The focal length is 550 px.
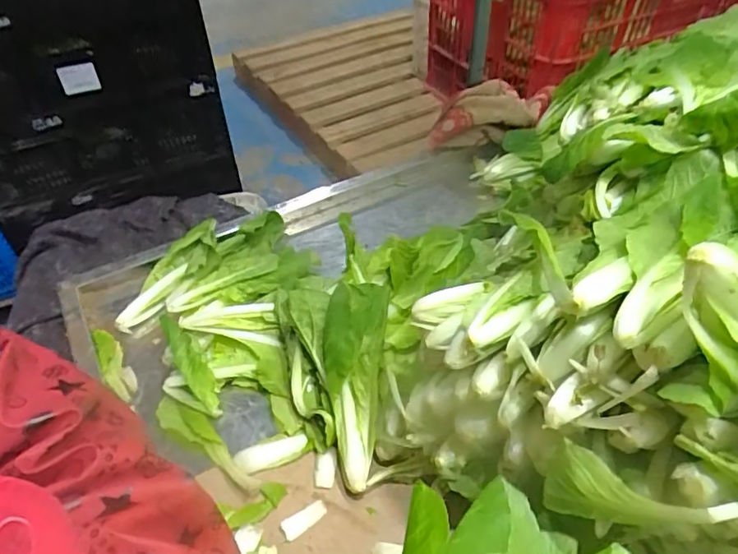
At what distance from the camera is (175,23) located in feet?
3.553

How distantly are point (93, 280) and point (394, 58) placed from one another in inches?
74.58

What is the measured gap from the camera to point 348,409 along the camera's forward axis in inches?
18.06

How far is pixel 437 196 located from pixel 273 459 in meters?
0.398

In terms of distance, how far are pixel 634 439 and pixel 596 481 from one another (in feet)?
0.098

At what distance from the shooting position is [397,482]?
454 mm

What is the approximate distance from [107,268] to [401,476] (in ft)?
1.253

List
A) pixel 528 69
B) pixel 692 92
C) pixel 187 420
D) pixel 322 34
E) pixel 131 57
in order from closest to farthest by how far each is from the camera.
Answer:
pixel 692 92
pixel 187 420
pixel 528 69
pixel 131 57
pixel 322 34

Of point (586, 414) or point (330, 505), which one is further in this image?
point (330, 505)

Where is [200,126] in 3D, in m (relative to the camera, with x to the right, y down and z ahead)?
(-0.394, -0.352, 1.296)

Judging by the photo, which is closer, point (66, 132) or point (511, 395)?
point (511, 395)

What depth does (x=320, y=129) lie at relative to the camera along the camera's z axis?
206.4 cm

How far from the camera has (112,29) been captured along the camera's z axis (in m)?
1.092

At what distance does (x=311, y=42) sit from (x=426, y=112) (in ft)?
1.942

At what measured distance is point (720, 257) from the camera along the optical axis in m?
0.244

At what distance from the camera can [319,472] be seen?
459 mm

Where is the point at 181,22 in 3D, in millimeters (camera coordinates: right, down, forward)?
(-368, -498, 1083)

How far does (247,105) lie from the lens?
208.8 cm

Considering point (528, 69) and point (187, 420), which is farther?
point (528, 69)

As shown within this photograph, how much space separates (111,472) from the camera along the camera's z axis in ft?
0.923

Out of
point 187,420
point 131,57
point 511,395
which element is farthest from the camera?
point 131,57

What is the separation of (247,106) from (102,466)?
1.980 metres

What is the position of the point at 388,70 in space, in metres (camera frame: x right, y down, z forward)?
(0.076, -0.816, 2.182)
